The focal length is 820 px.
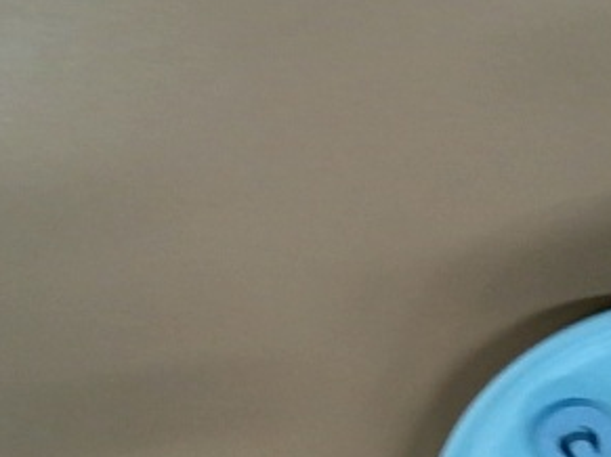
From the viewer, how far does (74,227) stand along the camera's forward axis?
33.6 cm

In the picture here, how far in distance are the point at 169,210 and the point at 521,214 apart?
5.51 inches

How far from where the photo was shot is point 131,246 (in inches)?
13.19

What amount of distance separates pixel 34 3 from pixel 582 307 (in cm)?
24.5

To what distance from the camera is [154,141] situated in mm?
324

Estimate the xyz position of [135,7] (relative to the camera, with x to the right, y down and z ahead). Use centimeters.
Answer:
(-6.5, -8.4, 31.2)

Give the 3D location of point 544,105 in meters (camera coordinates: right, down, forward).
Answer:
(0.090, -0.046, 0.307)

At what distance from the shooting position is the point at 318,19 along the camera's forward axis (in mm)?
307

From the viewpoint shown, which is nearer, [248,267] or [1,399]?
[248,267]

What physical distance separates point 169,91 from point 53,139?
52 millimetres

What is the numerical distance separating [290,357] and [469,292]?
79mm

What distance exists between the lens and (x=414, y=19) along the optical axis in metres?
0.304

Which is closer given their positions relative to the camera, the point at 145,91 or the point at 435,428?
the point at 145,91

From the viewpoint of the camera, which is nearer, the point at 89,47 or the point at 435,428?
the point at 89,47

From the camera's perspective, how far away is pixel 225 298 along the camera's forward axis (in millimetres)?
337

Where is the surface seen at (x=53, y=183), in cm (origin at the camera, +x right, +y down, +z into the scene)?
(-10.3, -1.8, 33.2)

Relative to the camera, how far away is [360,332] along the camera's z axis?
0.335m

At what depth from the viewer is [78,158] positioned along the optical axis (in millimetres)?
328

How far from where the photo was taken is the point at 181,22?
31.2 centimetres

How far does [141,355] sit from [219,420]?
44mm

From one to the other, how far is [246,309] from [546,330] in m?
0.122
